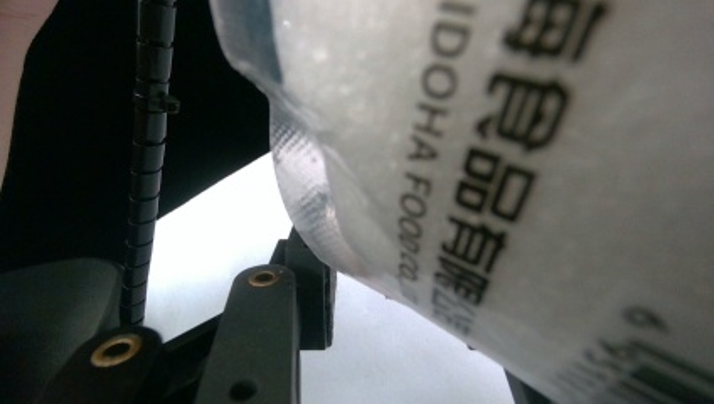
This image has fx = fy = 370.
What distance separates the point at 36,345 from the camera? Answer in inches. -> Roughly 7 inches from the viewpoint.
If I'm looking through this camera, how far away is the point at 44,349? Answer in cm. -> Roughly 17 centimetres.
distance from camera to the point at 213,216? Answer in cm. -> It's roughly 33 centimetres from the lens.
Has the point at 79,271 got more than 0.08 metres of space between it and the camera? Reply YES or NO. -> YES.
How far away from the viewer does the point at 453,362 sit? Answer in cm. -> Around 19 centimetres.
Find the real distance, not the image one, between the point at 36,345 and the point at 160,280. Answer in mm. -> It comes to 126 millimetres.
